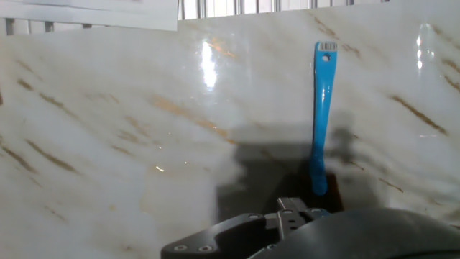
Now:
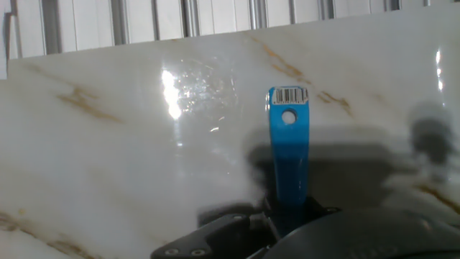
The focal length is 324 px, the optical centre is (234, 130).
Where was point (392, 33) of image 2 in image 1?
[384, 13]
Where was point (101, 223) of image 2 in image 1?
[224, 111]
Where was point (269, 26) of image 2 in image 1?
[318, 7]
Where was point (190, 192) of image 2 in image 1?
[271, 96]
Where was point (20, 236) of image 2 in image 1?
[181, 117]
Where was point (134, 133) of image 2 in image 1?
[243, 63]
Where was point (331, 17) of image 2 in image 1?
[352, 3]
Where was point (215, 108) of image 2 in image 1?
[287, 52]
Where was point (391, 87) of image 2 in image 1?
[382, 43]
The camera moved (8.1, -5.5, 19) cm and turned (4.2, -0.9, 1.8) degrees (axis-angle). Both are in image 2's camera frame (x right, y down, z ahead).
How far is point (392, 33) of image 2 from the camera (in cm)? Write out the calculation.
In image 1: (384, 13)
Lens distortion: small
Corrected for the turn = (384, 13) rotated by (-4.2, 0.9, -1.8) degrees = (383, 34)
Disparity in x = 383 - 392 = -9 px, too small to triangulate
Depth by eye ≈ 21.6 cm
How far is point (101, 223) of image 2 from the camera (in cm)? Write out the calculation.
In image 1: (224, 111)
Lens distortion: small
Corrected for the turn = (224, 111) rotated by (-4.2, 0.9, -1.8) degrees = (229, 135)
Disparity in x = 229 - 101 = 128 px
Pixels from centre = 229 - 234 = -5 px
Depth = (focal length · move right - pixels from centre · move ahead) / disparity = (324 · 8.1 - (-5) · 19) / 128 = (2624.4 - (-95)) / 128 = 2719.4 / 128 = 21.2 cm
